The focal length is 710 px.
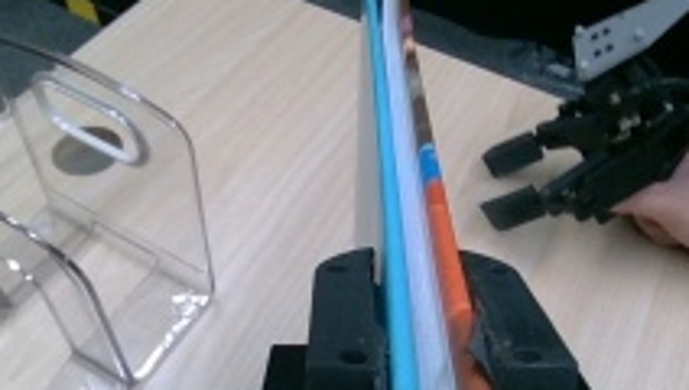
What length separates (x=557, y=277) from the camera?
477 millimetres

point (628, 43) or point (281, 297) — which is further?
point (281, 297)

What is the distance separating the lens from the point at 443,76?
24.16 inches

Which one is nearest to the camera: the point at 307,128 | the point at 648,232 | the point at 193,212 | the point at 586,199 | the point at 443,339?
the point at 443,339

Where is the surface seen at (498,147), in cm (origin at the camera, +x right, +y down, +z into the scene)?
(11.4, -3.4, 52.6)

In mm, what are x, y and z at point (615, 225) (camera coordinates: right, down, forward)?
(197, 23, 510)

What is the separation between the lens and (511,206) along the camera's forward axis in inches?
18.53

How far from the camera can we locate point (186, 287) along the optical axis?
455 mm

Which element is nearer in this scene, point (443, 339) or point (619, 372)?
point (443, 339)

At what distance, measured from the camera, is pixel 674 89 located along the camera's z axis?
410mm

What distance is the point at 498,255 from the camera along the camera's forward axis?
1.602 ft

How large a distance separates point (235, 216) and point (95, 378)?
14.9 centimetres

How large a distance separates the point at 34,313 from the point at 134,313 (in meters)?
0.063

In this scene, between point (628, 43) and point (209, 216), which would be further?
point (209, 216)

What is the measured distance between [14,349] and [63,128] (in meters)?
0.137

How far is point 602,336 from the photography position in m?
0.447

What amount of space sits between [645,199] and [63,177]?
36.7 cm

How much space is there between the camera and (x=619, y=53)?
1.374 feet

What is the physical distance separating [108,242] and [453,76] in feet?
1.035

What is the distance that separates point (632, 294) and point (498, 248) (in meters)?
0.094

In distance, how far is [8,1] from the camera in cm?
171.1

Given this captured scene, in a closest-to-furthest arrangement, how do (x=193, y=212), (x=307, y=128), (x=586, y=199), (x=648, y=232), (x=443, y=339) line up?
(x=443, y=339)
(x=193, y=212)
(x=586, y=199)
(x=648, y=232)
(x=307, y=128)

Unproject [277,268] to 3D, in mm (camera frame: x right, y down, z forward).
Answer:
(-45, 50, 473)
